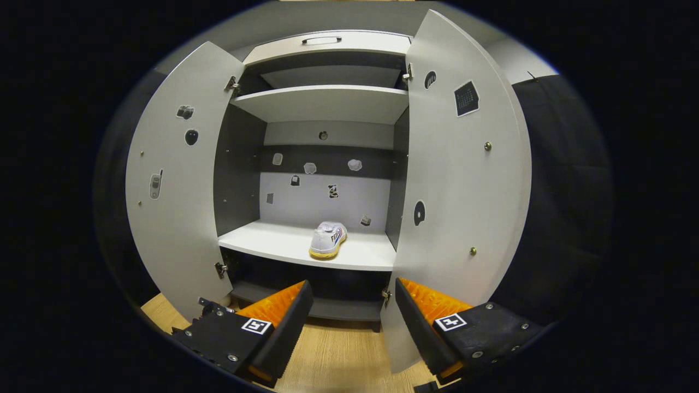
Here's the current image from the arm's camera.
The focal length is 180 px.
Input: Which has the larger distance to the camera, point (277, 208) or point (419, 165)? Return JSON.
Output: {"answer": "point (277, 208)"}
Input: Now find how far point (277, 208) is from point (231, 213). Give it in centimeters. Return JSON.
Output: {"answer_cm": 19.8}
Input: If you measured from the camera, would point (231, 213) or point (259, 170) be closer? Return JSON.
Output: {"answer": "point (231, 213)"}
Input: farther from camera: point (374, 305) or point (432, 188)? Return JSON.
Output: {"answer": "point (374, 305)"}
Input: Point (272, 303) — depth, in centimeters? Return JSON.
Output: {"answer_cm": 9.4}
